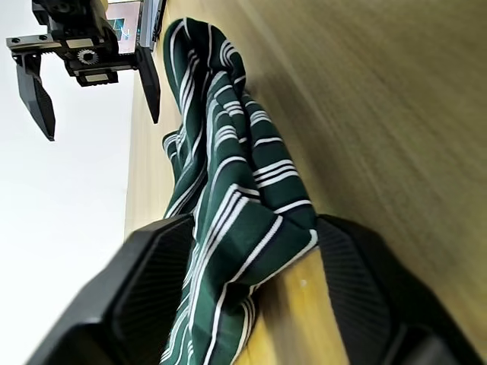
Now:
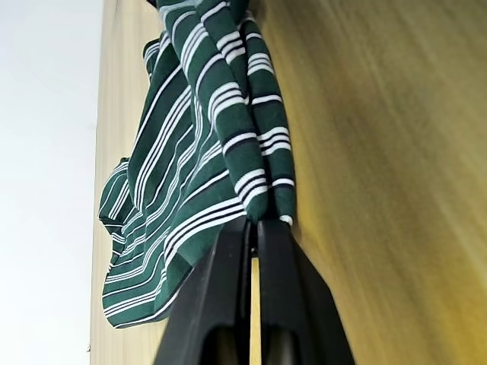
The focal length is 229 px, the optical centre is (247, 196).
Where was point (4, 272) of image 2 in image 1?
[34, 339]
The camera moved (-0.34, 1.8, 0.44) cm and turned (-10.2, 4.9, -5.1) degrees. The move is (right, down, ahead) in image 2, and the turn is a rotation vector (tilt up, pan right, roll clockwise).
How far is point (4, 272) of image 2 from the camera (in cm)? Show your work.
In image 1: (34, 339)
Lens distortion: small
With the camera's turn undone = (34, 339) rotated by (10.2, -4.9, 5.1) degrees = (5, 277)
Parallax in y = 277 − 272 = 5 px, too small to triangulate
Depth ≈ 60.0 cm
